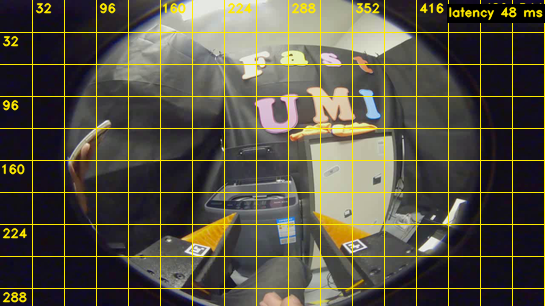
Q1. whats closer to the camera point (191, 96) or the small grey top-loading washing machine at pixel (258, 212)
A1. The nearer one is the small grey top-loading washing machine at pixel (258, 212).

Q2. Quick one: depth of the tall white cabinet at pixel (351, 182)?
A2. About 15.3 inches from the camera.

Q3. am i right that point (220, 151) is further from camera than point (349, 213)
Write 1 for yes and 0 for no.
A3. 1

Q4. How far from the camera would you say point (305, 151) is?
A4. 15.3 inches.

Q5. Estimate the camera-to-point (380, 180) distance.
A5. 15.3 inches.

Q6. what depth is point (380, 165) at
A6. About 15.0 inches from the camera.

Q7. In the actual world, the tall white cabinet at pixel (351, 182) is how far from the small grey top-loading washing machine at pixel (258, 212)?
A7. roughly 12.8 inches

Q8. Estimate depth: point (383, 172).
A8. Estimated at 15.1 inches.

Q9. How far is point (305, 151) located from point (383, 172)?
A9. Close to 12.0 inches.

